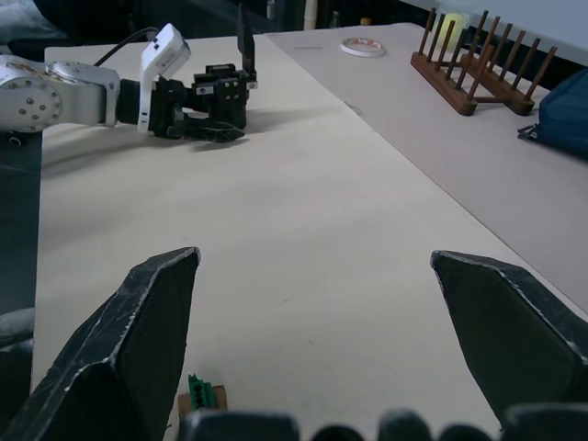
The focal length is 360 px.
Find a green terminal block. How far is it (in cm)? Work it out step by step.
Pixel: (203, 399)
Opposite edges: (189, 393), (213, 389)
Span in the image = sqrt((213 - 189)^2 + (393 - 389)^2) = 24 px
Real span: about 1.4 cm
Distance from the camera = focal length * real span / span in the image = 360 * 1.4 / 24 = 21.0 cm
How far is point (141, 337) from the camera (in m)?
0.064
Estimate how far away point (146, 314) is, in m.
0.066
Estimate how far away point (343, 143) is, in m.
0.451
